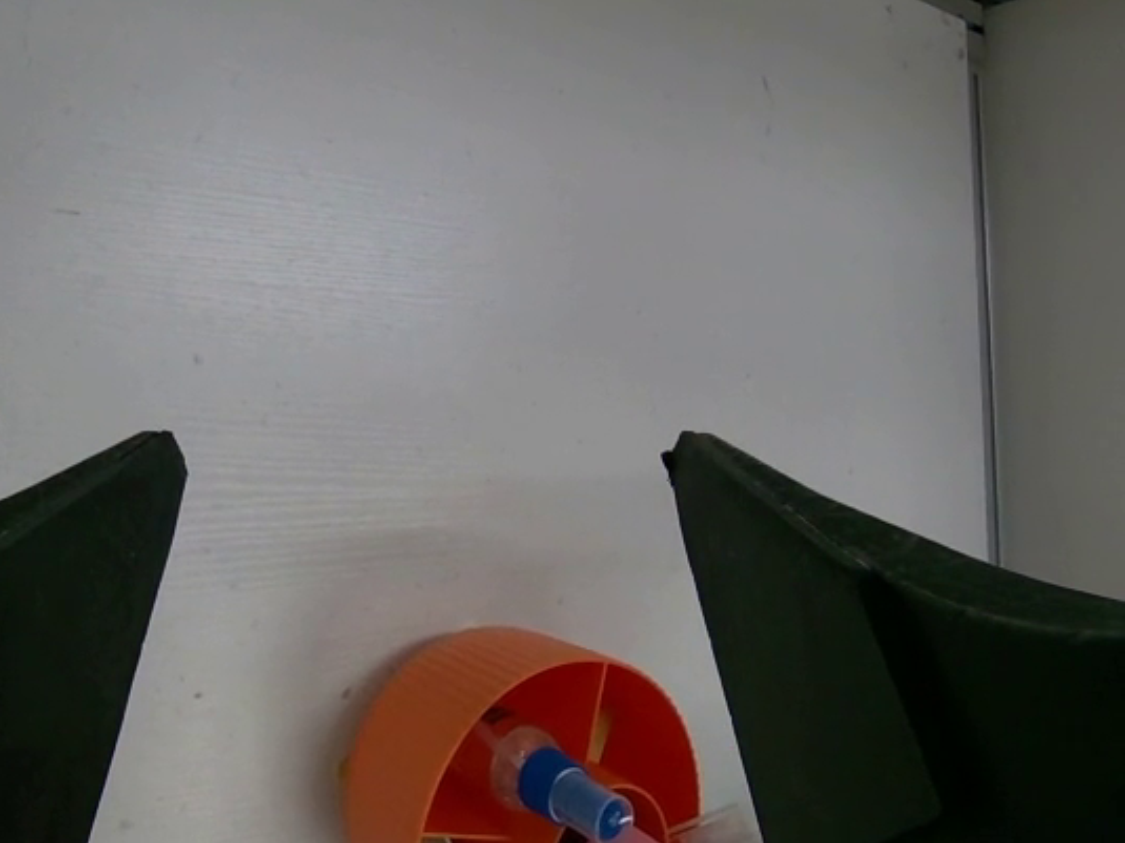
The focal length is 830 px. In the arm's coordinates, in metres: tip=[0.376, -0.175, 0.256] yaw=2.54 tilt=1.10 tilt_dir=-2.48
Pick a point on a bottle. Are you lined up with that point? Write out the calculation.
Bottle: pixel (509, 755)
Going straight down, the gripper lands at: (166, 456)
Error right in the picture ≈ 0.106 m
Error up in the picture ≈ -0.113 m
Picture right, in the arm's axes = (cos(yaw), sin(yaw)) = (cos(2.54), sin(2.54)) = (-0.824, 0.566)
Picture up, in the arm's axes = (-sin(yaw), cos(yaw)) = (-0.566, -0.824)
Move = error right * picture right + error up * picture up = 0.106 * (-0.824, 0.566) + (-0.113) * (-0.566, -0.824) = (-0.023, 0.153) m
Target = tip + move = (0.376, -0.175) + (-0.023, 0.153) = (0.353, -0.022) m
Length of the move = sqrt((-0.023)^2 + 0.153^2) = 0.155 m
Lined up (within 0.02 m)? 0.155 >= 0.02, so no
